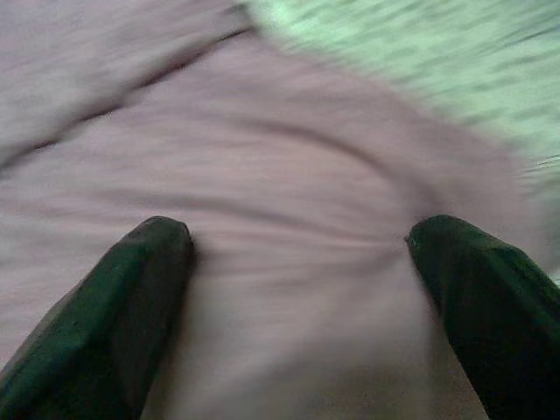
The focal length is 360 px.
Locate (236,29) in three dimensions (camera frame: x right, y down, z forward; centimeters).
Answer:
(-1.7, -6.7, 13.2)

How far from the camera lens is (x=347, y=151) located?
113 mm

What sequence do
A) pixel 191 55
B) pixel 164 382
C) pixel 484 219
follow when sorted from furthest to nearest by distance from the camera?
pixel 191 55, pixel 484 219, pixel 164 382

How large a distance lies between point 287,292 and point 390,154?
2.10 inches

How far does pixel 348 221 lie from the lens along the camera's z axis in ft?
0.345

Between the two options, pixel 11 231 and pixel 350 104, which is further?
pixel 350 104

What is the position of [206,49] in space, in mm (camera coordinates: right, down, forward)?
(-27, -58, 129)

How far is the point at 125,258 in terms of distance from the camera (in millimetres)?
70

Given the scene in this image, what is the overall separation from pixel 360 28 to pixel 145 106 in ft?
0.368

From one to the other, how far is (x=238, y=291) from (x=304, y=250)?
0.85 inches

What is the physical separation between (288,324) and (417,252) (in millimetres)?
40

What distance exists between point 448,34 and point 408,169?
0.324 feet

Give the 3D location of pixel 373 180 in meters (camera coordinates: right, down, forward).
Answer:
(0.028, -0.008, 0.109)

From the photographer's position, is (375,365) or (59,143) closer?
(375,365)

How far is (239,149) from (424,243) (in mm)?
63

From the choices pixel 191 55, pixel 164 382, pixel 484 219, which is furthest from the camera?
pixel 191 55

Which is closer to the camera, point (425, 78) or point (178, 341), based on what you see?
point (178, 341)

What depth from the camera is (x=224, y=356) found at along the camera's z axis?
8.8 cm

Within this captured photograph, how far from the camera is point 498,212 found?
0.344 feet

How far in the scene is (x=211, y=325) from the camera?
0.093 metres

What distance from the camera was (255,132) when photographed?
11.8 cm

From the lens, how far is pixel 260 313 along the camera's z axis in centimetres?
9.4

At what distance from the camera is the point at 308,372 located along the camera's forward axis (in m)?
0.088
